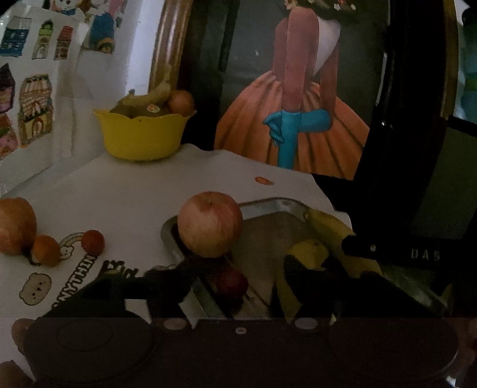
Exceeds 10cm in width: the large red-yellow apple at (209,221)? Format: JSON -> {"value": false}
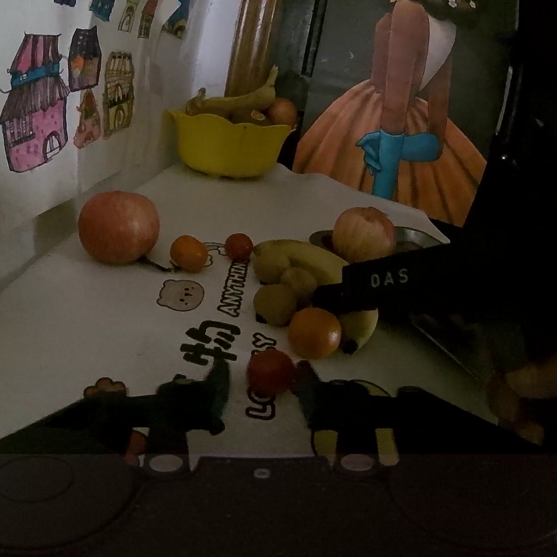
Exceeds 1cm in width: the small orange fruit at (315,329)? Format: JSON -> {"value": true}
